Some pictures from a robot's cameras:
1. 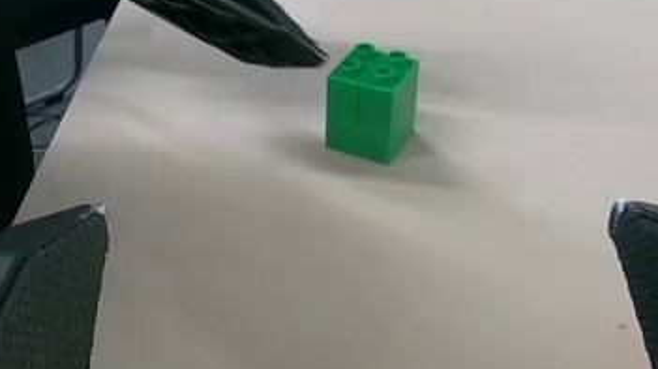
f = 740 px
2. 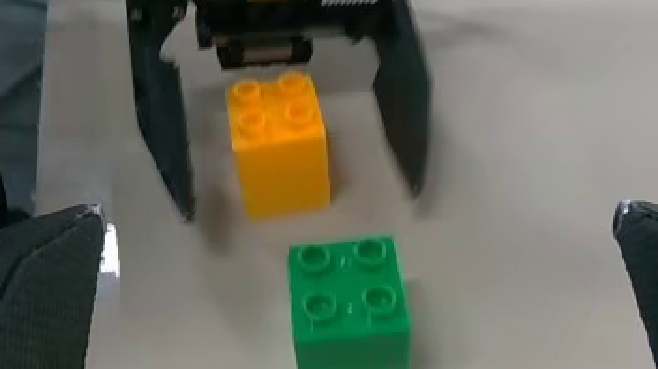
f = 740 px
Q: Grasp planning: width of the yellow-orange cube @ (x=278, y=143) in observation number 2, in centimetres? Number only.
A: 3.0
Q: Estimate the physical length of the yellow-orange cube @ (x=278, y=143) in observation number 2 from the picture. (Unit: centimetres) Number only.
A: 4.7
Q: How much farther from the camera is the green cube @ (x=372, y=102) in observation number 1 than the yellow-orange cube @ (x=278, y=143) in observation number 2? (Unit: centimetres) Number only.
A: 5.8
